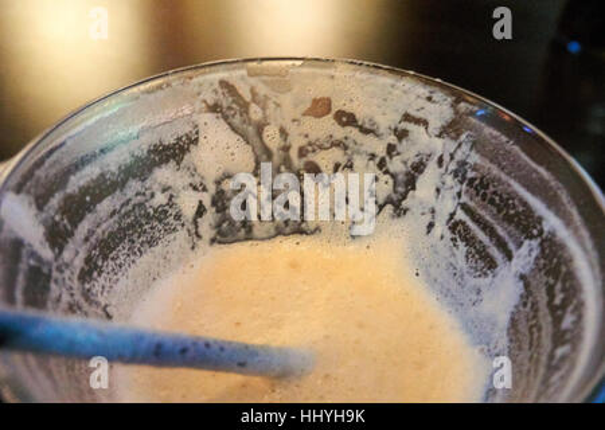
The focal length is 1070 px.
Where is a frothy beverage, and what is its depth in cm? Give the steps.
Position in the image: (316, 317)
Endpoints: (136, 315), (467, 336)
Apparent span = √((467 - 136)² + (336 - 315)²) = 332 px
Physical span ≈ 5.3 cm
Depth = focal length × physical span / apparent span = 1070 × 5.3 / 332 = 17.1 cm
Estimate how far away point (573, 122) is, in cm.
19.0
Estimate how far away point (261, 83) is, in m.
0.172
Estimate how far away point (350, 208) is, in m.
0.182
